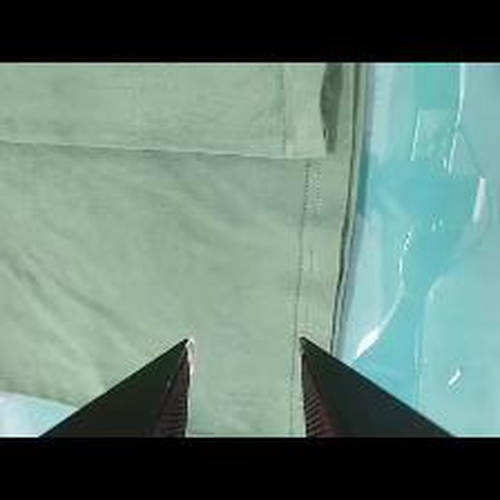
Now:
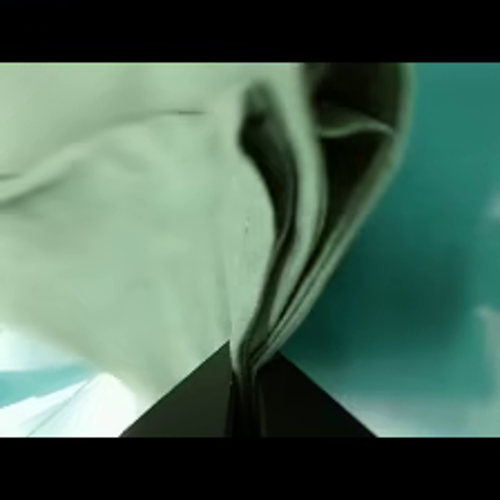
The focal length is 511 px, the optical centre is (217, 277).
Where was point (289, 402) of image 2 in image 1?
on the gripper
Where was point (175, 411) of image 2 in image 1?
on the gripper
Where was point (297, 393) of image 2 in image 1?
on the gripper
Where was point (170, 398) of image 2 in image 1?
on the gripper
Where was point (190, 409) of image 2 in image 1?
on the gripper
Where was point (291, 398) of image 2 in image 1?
on the gripper
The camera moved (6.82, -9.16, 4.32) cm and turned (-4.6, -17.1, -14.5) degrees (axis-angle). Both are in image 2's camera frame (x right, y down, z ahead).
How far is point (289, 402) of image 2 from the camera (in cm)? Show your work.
Same point in image 1: it moves with the camera, so can't triangulate
Depth ≈ 12.0 cm
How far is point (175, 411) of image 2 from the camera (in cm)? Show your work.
Same point in image 1: it moves with the camera, so can't triangulate
Depth ≈ 11.5 cm
